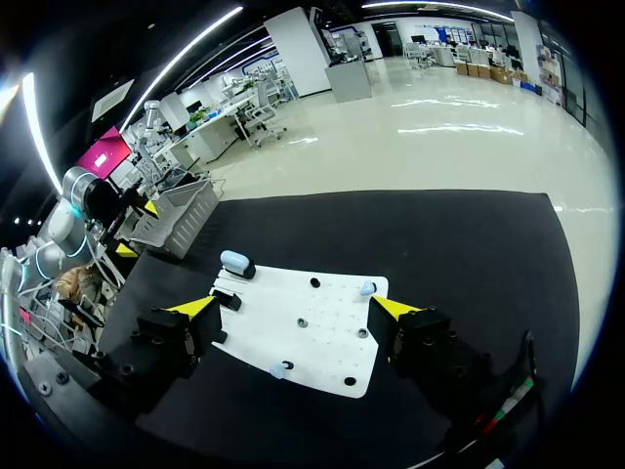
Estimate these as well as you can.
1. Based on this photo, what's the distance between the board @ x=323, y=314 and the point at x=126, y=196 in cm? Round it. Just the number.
42
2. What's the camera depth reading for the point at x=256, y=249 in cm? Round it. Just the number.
38
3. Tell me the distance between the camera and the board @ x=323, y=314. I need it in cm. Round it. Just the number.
25
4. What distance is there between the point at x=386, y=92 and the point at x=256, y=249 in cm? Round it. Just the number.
413
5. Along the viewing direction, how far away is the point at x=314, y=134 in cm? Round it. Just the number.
264
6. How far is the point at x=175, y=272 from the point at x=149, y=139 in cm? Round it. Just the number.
280
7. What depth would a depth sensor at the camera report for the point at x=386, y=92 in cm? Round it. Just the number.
307
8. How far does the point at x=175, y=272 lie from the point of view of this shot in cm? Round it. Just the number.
43
